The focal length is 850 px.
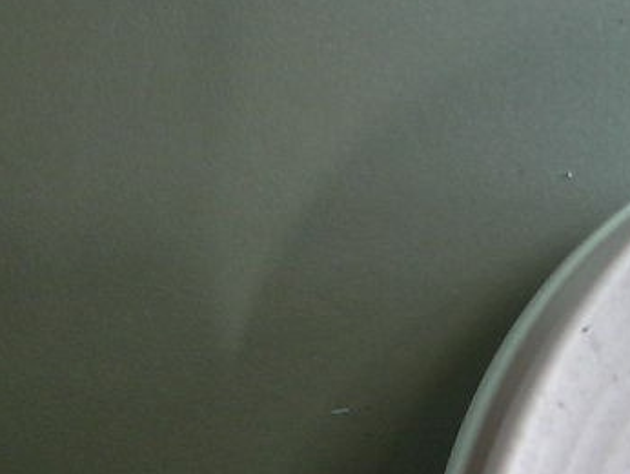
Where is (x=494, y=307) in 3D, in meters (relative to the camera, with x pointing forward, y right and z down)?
(0.208, 0.045, 0.017)

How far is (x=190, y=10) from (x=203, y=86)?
1.7cm

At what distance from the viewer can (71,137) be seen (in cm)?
18.3

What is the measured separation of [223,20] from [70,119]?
40 millimetres

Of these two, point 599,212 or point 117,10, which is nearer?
point 117,10

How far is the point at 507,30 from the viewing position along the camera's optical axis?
211mm

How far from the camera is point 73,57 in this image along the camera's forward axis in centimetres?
18.4

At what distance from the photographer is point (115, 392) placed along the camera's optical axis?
0.184 m

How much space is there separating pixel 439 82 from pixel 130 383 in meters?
0.100

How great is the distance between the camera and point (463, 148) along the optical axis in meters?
0.207

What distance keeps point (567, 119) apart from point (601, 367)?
7.0 cm

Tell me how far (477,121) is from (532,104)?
0.016 metres

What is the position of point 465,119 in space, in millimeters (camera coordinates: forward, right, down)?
(207, 37, -29)

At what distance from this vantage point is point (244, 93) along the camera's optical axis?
0.193m

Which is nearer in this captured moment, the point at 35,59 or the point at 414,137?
the point at 35,59

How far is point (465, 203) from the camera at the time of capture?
206 millimetres

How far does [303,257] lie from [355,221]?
0.015m

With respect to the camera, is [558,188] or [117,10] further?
[558,188]

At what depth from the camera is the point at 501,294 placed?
0.684ft

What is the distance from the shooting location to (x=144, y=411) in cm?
18.5

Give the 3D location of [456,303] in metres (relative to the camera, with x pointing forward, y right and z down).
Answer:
(0.205, 0.035, 0.016)
